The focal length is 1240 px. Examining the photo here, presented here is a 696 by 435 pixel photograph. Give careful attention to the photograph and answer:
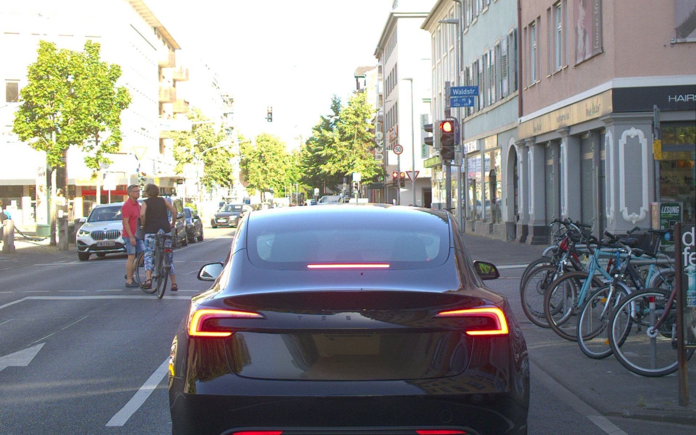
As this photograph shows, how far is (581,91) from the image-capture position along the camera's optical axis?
3210 centimetres

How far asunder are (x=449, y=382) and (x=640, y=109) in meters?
22.4

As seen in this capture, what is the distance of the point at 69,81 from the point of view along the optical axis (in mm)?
43480

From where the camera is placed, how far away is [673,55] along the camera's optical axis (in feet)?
88.3

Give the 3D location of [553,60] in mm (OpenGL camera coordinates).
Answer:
(6027, 4397, -36073)

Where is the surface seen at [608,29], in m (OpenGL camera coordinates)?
(6.07, 4.22, -28.68)

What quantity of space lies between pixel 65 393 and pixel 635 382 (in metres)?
4.52

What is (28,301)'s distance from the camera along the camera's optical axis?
18.9m

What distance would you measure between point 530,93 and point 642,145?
13148 mm

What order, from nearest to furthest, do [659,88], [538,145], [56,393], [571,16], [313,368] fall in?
[313,368]
[56,393]
[659,88]
[571,16]
[538,145]

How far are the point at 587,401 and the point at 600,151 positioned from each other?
77.4 feet

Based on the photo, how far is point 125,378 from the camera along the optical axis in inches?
413

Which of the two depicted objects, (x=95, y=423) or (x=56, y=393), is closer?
(x=95, y=423)

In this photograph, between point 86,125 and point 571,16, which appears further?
point 86,125

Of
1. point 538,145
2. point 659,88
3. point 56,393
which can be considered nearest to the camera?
point 56,393

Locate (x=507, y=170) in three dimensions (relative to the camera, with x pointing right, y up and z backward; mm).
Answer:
(6371, 1674, -48884)

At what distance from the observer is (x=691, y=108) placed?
87.5 feet

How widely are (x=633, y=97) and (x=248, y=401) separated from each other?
2260cm

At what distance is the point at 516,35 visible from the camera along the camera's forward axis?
42.9 metres

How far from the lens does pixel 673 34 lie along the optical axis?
2690 centimetres

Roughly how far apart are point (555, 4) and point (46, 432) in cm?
2955

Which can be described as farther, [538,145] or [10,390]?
[538,145]

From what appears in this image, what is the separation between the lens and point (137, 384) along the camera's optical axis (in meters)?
10.1
